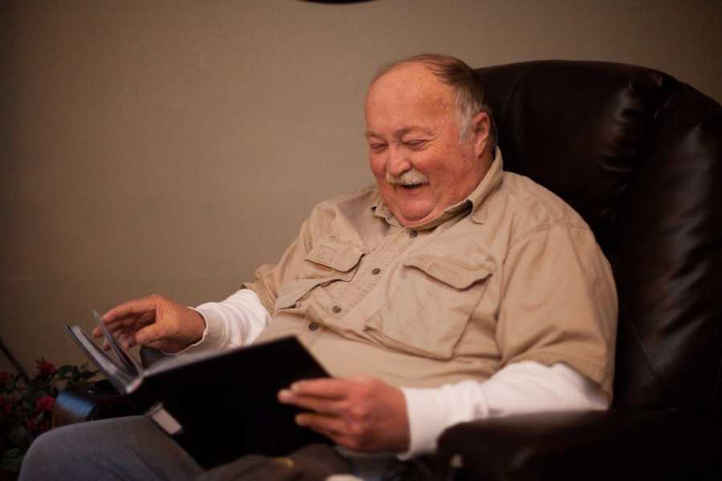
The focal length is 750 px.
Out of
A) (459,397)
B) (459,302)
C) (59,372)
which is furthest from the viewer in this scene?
(59,372)

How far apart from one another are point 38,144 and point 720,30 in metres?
2.20

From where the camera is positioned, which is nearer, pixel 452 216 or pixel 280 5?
pixel 452 216

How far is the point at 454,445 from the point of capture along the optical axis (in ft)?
3.16

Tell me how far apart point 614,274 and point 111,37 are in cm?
181

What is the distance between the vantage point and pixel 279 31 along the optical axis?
2.46 m

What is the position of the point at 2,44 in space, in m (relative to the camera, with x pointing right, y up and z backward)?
(-1.17, 0.64, -2.46)

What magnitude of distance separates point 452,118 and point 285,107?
1.06m

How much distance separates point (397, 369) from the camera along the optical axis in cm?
132

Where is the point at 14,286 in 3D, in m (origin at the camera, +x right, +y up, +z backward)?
(-1.17, -0.16, -2.54)

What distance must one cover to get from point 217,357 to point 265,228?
159 cm

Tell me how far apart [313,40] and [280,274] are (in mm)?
995

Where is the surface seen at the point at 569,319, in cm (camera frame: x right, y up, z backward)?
(34, -13, -121)

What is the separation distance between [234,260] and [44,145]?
28.9 inches

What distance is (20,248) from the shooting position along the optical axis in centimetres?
253

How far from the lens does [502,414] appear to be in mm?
1150

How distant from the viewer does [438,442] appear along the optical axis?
3.28ft

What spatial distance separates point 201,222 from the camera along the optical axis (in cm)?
252

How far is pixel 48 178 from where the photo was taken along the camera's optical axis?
98.7 inches

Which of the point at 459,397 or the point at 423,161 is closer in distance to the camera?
the point at 459,397

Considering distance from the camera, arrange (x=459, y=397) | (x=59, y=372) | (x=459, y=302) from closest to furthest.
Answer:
1. (x=459, y=397)
2. (x=459, y=302)
3. (x=59, y=372)

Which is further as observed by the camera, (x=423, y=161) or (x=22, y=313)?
(x=22, y=313)

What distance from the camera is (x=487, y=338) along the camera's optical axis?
4.40ft
